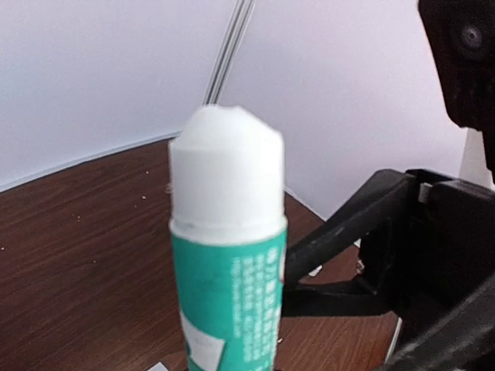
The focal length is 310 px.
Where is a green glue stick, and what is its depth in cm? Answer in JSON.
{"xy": [227, 222], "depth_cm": 4.9}
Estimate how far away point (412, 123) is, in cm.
56.3
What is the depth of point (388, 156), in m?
0.624
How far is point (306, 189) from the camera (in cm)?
78.8
